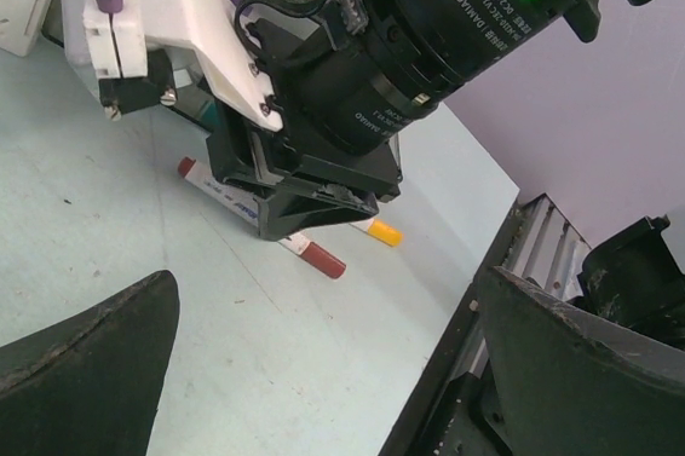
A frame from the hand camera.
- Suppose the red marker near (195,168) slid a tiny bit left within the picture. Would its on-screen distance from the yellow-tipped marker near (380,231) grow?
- yes
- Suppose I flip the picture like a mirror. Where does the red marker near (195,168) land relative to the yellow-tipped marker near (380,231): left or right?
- right
